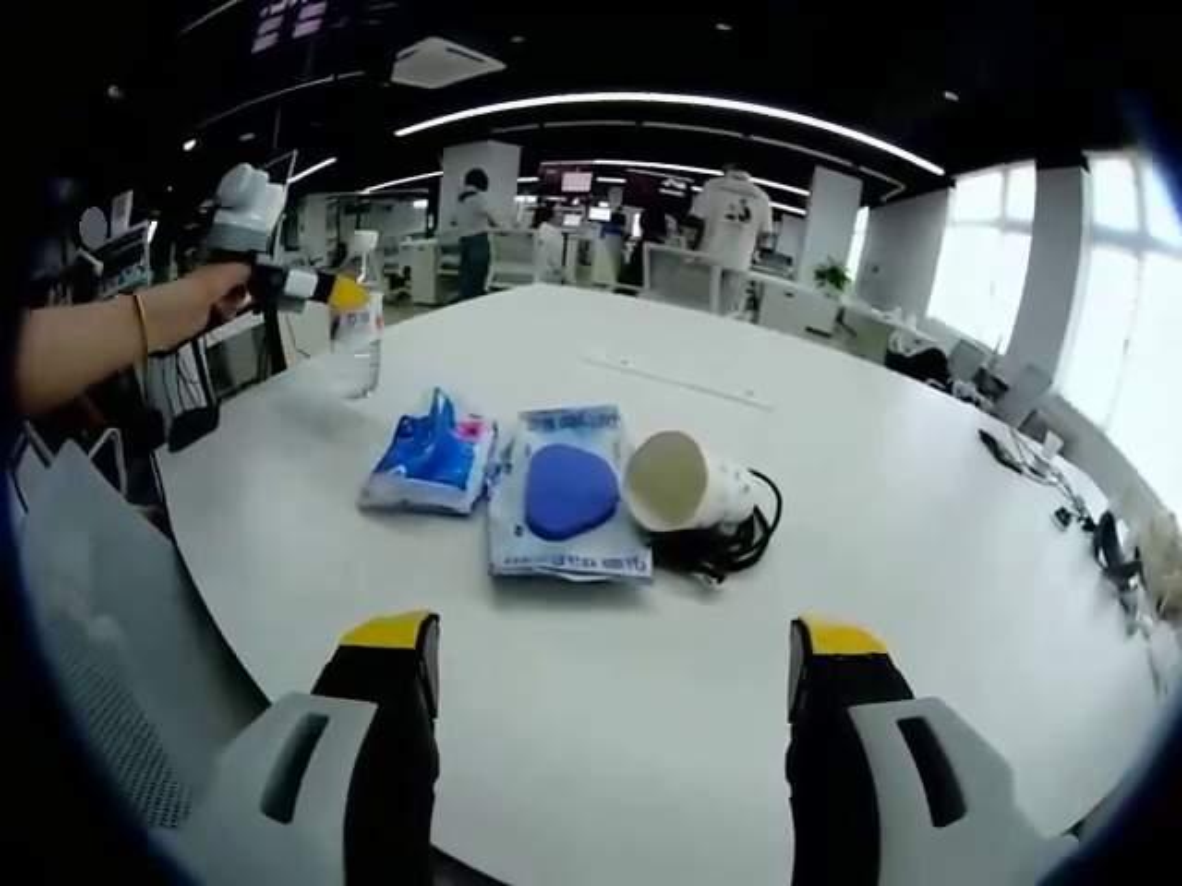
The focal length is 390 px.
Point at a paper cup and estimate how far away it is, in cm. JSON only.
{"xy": [678, 488], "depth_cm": 24.9}
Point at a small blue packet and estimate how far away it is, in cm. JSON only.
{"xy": [433, 466], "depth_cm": 29.7}
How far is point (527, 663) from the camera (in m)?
0.192
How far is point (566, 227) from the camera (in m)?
3.255
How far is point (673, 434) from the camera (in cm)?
25.7
